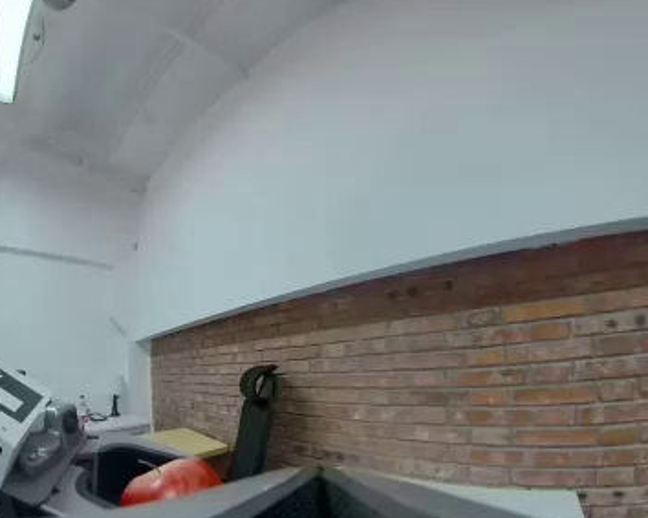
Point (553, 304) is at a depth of 60 centimetres.
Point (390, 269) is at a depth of 81 centimetres.
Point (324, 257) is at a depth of 94 centimetres.
